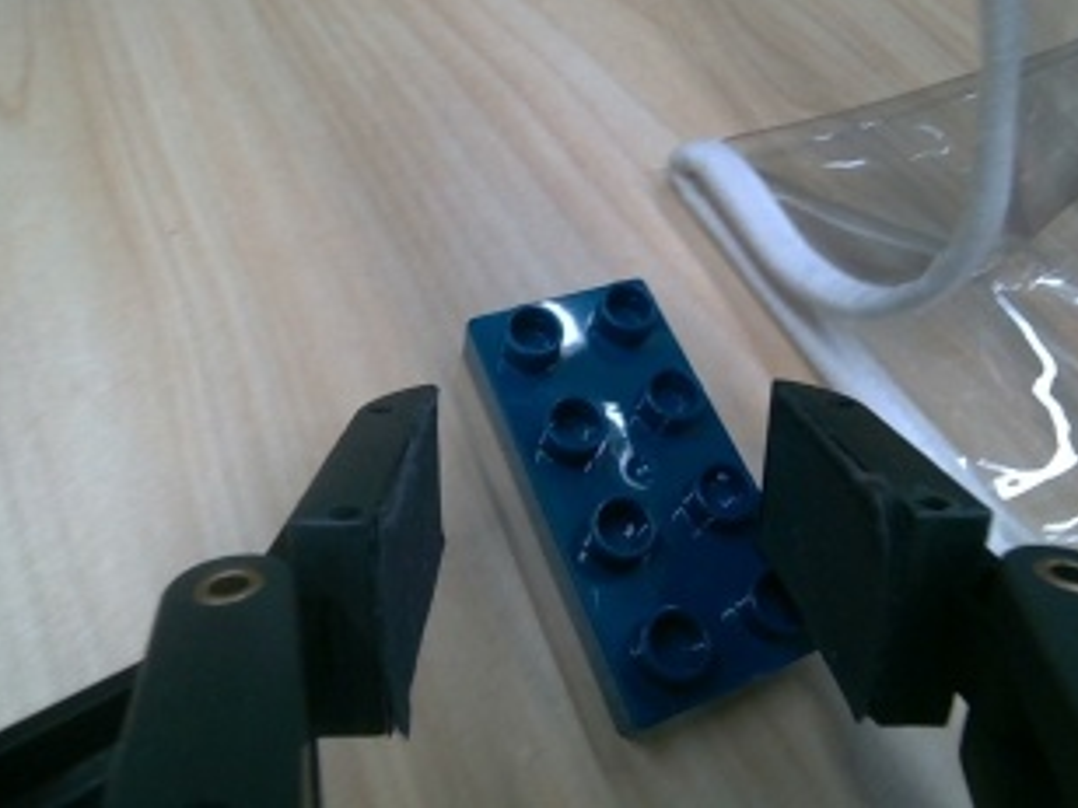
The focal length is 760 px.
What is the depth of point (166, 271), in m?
0.126
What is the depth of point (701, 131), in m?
0.162
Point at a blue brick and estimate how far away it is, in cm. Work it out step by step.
Position in the image: (628, 466)
Endpoints: (562, 299), (720, 696)
Span in pixels = √((720 − 562)² + (696 − 299)²) = 427 px
Actual span ≈ 5.5 cm
Depth = focal length × actual span / span in pixels = 760 × 5.5 / 427 = 9.8 cm
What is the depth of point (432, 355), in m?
0.126
